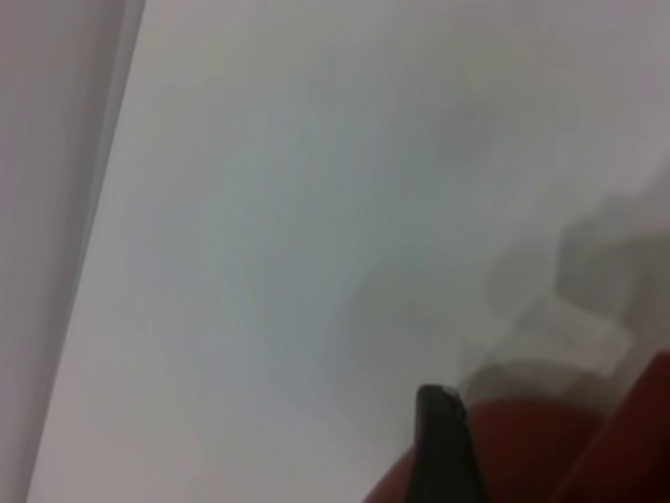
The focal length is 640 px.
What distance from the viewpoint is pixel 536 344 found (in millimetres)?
183

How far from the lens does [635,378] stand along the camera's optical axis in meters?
0.167

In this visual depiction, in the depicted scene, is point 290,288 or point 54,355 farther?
point 54,355

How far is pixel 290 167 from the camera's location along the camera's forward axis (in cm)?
21.9

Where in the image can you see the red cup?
(529, 452)

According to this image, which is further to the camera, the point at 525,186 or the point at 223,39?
the point at 223,39

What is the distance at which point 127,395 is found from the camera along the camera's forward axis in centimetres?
33.7

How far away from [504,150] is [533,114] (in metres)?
0.012

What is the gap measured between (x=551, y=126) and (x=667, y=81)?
27mm

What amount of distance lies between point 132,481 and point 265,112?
0.247m

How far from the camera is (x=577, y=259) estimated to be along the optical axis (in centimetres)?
16.8

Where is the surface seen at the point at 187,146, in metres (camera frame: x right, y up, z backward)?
(-0.055, 0.043, -0.248)

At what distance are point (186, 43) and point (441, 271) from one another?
4.90 inches

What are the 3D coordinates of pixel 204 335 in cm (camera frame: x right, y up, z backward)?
(-5.5, -3.5, -28.0)

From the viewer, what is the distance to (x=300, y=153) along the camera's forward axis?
0.214 m

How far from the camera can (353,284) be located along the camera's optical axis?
218 mm

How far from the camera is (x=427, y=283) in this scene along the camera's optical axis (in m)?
0.199

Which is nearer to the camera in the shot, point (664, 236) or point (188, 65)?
point (664, 236)
